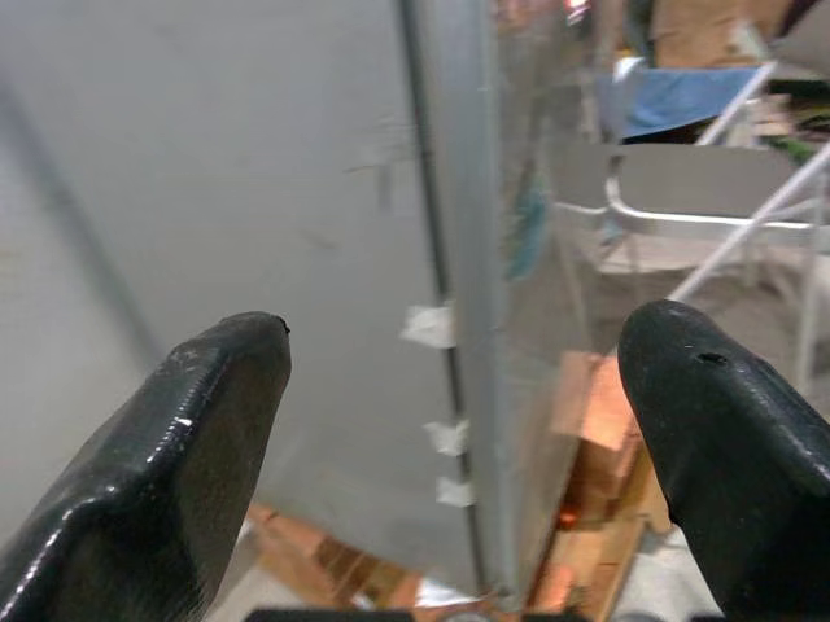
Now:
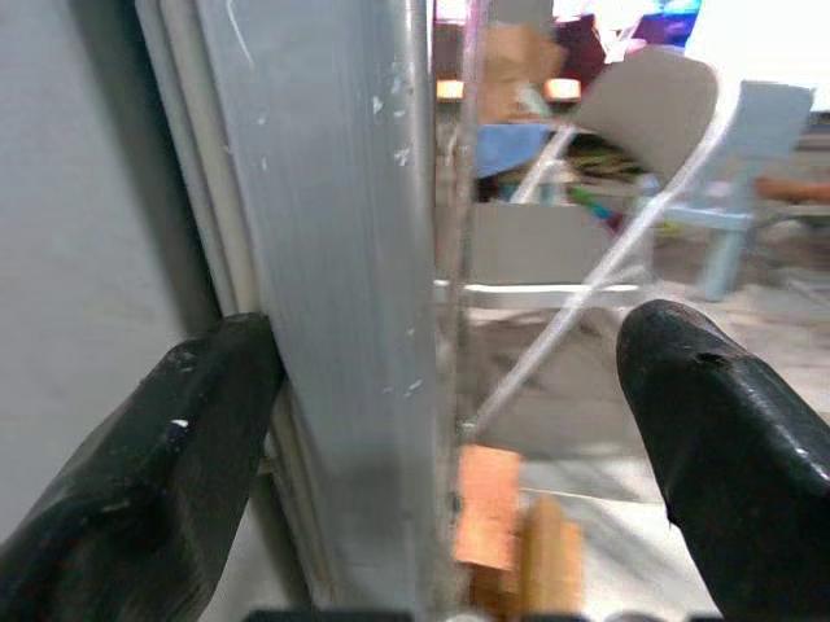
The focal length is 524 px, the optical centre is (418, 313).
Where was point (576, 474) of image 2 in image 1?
hidden
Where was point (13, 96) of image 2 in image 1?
out of view
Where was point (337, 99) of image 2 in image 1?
out of view
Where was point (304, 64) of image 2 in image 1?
out of view
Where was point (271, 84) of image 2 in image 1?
out of view
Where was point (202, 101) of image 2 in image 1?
out of view
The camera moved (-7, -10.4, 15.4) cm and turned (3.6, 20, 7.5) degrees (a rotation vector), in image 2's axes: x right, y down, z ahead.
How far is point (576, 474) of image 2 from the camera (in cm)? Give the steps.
Same point in image 1: hidden, so can't triangulate
Depth ≈ 100.9 cm
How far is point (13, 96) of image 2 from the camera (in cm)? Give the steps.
Same point in image 1: out of view, so can't triangulate
Depth ≈ 7.5 cm
